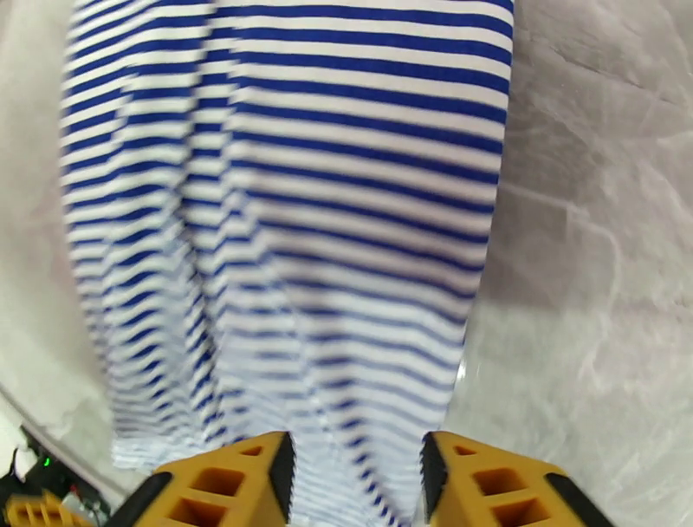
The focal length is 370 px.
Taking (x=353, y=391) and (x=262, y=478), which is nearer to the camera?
(x=262, y=478)

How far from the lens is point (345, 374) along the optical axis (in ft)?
0.458

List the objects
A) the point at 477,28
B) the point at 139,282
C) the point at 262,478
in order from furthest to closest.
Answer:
the point at 139,282 → the point at 477,28 → the point at 262,478

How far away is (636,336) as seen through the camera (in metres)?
0.115

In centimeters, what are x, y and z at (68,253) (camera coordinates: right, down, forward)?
(-16.8, -0.7, 15.9)

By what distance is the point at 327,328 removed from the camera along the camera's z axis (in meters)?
0.135

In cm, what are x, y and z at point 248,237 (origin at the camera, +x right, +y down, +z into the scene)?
(-3.9, -1.0, 12.9)

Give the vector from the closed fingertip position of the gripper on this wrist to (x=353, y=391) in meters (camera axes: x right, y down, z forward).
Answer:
(-0.003, 0.002, 0.052)

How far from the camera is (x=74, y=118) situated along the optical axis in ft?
0.418

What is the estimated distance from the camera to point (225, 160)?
4.83 inches

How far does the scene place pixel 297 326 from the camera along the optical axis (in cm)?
13.6

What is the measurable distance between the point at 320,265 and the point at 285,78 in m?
0.067

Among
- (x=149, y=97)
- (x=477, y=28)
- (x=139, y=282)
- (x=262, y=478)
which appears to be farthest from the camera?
(x=139, y=282)

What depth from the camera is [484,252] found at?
116 millimetres

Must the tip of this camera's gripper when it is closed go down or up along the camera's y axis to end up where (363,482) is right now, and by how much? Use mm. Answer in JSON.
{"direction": "down", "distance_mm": 59}

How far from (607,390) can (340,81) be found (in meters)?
0.164

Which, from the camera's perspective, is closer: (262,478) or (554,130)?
(262,478)

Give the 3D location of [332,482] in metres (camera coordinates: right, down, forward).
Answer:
(-0.013, 0.112, 0.164)

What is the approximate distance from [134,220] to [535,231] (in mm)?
156

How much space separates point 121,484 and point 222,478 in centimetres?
30.5

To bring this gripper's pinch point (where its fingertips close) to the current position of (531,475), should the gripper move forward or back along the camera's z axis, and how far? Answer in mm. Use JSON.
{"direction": "back", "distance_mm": 29}

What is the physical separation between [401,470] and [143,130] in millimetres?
189

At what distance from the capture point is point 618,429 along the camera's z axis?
0.422 feet

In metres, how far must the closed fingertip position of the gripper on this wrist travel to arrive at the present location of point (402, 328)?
0.050

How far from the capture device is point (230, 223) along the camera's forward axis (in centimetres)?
12.9
